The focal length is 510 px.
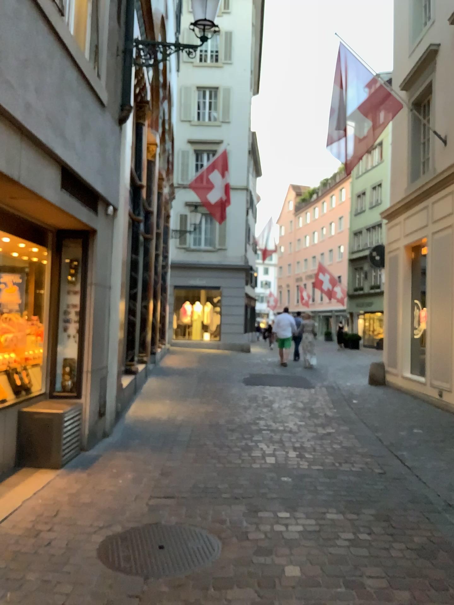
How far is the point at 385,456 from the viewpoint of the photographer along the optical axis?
4898mm

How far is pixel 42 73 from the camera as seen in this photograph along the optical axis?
11.5 ft

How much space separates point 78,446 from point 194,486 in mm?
1542

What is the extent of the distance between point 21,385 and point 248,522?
96.1 inches

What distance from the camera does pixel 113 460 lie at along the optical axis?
4566 mm

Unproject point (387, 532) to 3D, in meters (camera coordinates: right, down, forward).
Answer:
(1.02, 1.49, 3.21)

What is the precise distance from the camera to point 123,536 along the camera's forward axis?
310 centimetres

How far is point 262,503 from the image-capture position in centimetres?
363

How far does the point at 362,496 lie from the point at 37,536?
2279mm

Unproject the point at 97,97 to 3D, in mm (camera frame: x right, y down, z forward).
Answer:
(-1240, -1912, 4879)

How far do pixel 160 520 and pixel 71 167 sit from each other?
2.79 meters

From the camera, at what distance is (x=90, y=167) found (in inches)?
183

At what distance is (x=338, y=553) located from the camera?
9.53 ft

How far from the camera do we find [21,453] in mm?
4391

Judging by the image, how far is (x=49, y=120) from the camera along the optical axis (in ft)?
12.0

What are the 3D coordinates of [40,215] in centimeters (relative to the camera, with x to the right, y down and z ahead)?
(-159, -69, 436)
